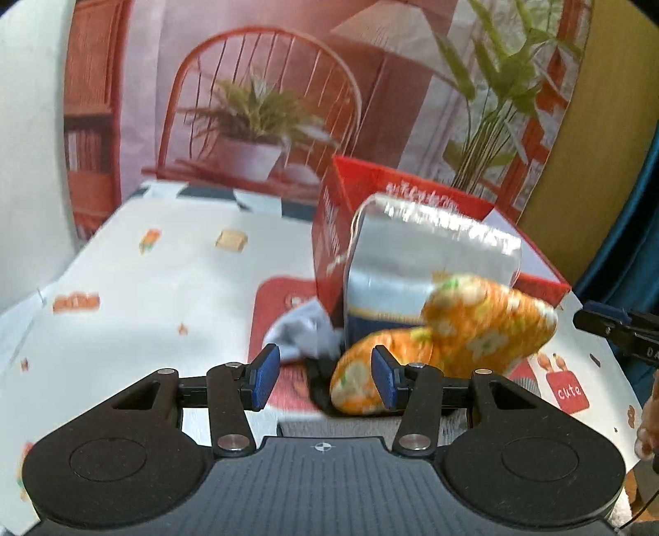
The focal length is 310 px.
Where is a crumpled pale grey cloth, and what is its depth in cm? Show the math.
Position in the image: (305, 334)
Edges: (283, 314), (319, 358)
Apparent span = sqrt((319 - 283)^2 + (358 - 314)^2) = 57 px
True span: about 4.7 cm
Distance = focal length * true span / apparent span = 310 * 4.7 / 57 = 25.6 cm
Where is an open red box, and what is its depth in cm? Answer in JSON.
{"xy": [412, 186], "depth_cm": 42.6}
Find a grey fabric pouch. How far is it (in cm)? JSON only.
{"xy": [428, 264], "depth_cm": 23.1}
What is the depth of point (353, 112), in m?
0.539
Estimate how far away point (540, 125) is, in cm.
52.4
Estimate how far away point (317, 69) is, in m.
0.484
